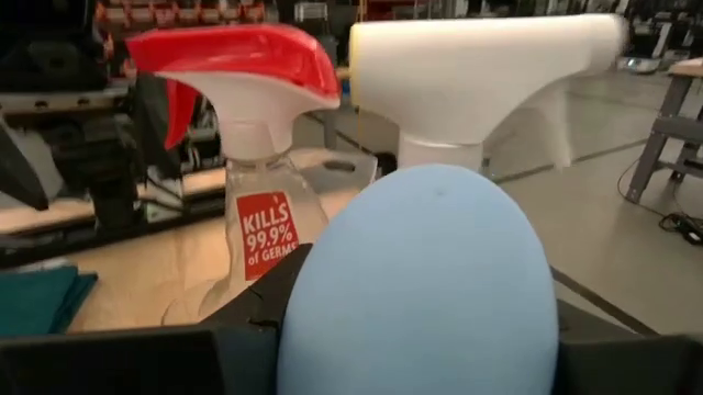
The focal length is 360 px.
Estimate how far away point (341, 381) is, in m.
0.063
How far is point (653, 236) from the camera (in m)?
1.838
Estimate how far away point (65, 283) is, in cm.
37.6
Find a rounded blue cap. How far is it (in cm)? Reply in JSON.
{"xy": [328, 318], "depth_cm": 6.7}
